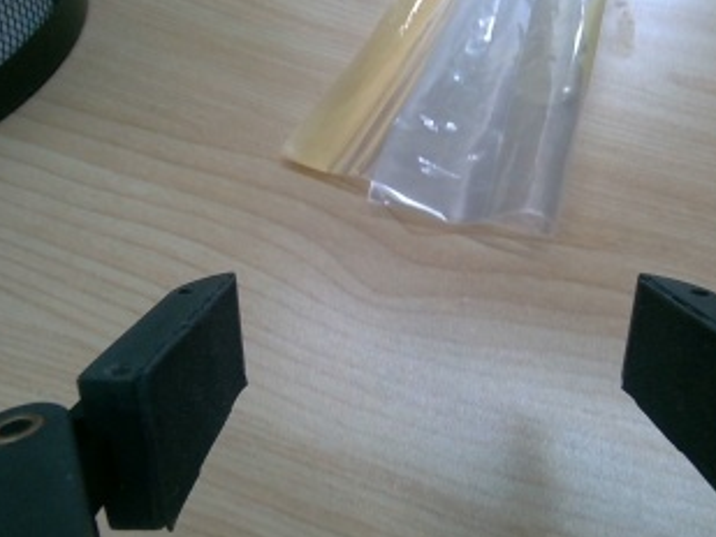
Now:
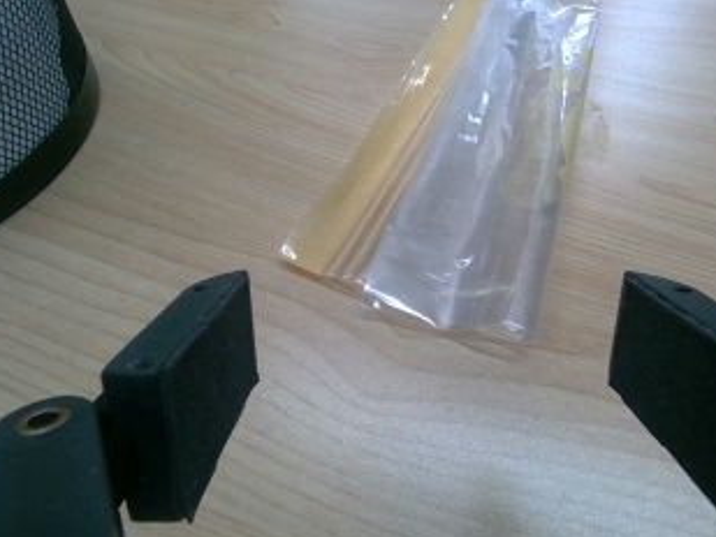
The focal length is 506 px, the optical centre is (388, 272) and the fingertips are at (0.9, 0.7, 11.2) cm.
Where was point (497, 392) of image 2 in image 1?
[514, 285]
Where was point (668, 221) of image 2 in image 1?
[698, 116]
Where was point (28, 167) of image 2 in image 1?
[12, 71]
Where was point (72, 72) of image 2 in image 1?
out of view
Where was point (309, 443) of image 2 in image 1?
[318, 338]
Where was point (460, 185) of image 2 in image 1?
[472, 83]
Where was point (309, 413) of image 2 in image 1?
[316, 308]
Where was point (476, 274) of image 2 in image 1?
[489, 169]
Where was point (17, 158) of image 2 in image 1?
out of view
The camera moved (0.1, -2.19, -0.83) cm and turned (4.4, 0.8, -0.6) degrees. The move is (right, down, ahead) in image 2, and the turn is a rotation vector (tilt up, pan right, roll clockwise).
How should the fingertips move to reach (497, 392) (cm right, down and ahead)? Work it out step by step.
In image 1: (514, 285)
Lens distortion: small
With the camera's turn undone = (514, 285) rotated by (-4.4, -0.8, 0.6) degrees = (507, 325)
Shift in y = 325 - 392 = -67 px
Pixels from centre = 325 - 272 = 53 px
Depth = (focal length * move down - pixels from centre * move ahead) / shift = (506 * (-2.19) - 53 * (-0.83)) / (-67) = (-1108.14 - (-43.99)) / (-67) = -1064.15 / (-67) = 15.9 cm
Right of the camera = (x - centre x) * depth / focal length = (497 - 388) * 15.9 / 506 = 3.4 cm
Down from the camera = (y - centre y) * depth / focal length = (392 - 272) * 15.9 / 506 = 3.8 cm
From the fingertips = (right, down, depth) - fingertips = (3.4, 3.8, 15.9) - (0.9, 0.7, 11.2) = (2.5, 3.1, 4.7) cm
If I closed now, would that point be between the fingertips? no
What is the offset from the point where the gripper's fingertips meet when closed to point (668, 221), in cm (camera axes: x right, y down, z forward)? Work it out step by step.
In image 1: (698, 116)
Lens distortion: small
With the camera's turn undone = (698, 116) rotated by (-4.4, -0.8, 0.6) degrees = (684, 162)
Shift in y = 162 - 221 = -59 px
Pixels from centre = 162 - 272 = -110 px
Depth = (focal length * move down - pixels from centre * move ahead) / shift = (506 * (-2.19) - (-110) * (-0.83)) / (-59) = (-1108.14 - 91.3) / (-59) = -1199.44 / (-59) = 20.3 cm
Right of the camera = (x - centre x) * depth / focal length = (668 - 388) * 20.3 / 506 = 11.2 cm
Down from the camera = (y - centre y) * depth / focal length = (221 - 272) * 20.3 / 506 = -2.0 cm
From the fingertips = (right, down, depth) - fingertips = (11.2, -2.0, 20.3) - (0.9, 0.7, 11.2) = (10.3, -2.7, 9.1) cm
If I closed now, would that point be between the fingertips? no
